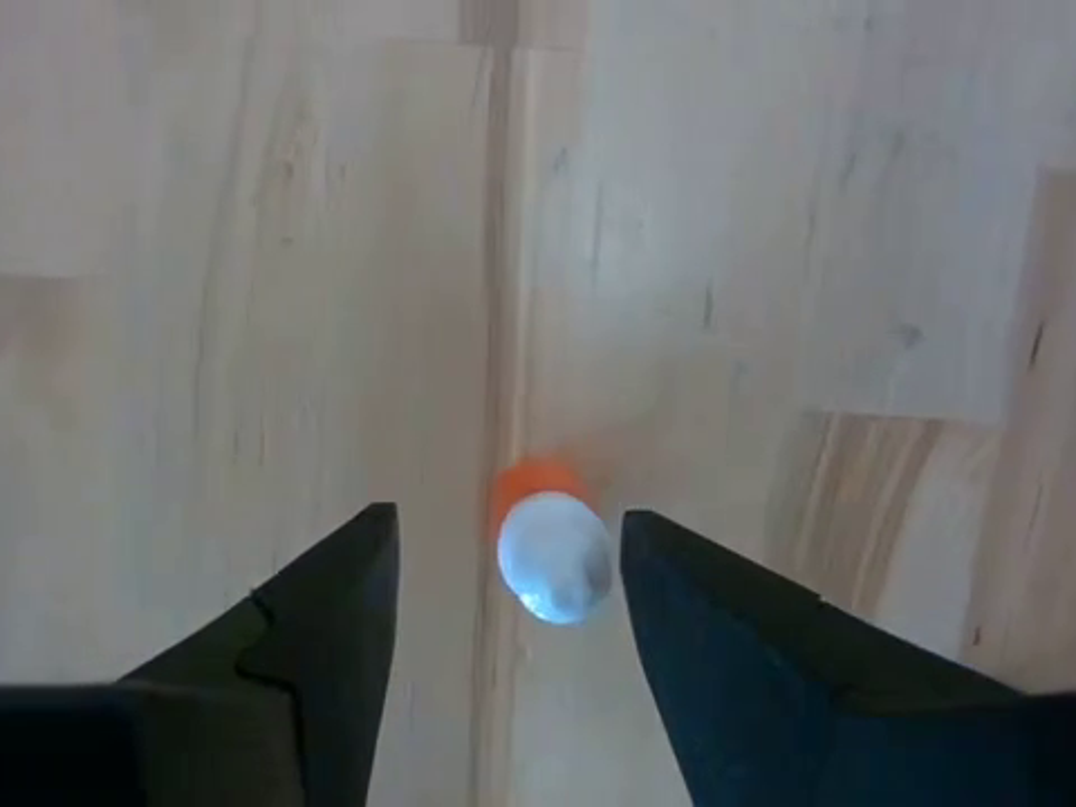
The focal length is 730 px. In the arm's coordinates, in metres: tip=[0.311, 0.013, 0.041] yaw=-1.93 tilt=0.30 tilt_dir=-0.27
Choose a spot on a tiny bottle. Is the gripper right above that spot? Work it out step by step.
Tiny bottle: pixel (550, 545)
Going straight down, the gripper lands at: (511, 531)
Offset right in the image ≈ 0.006 m
Offset up in the image ≈ -0.001 m
Image right, in the arm's axes = (cos(yaw), sin(yaw)) = (cos(-1.93), sin(-1.93)) = (-0.352, -0.936)
Image up, in the arm's axes = (-sin(yaw), cos(yaw)) = (0.936, -0.352)
Move = offset right * image right + offset up * image up = 0.006 * (-0.352, -0.936) + (-0.001) * (0.936, -0.352) = (-0.003, -0.005) m
Target = tip + move = (0.311, 0.013) + (-0.003, -0.005) = (0.308, 0.008) m
Distance to move = sqrt((-0.003)^2 + (-0.005)^2) = 0.006 m
Lined up (within 0.02 m)? 0.006 < 0.02, so yes
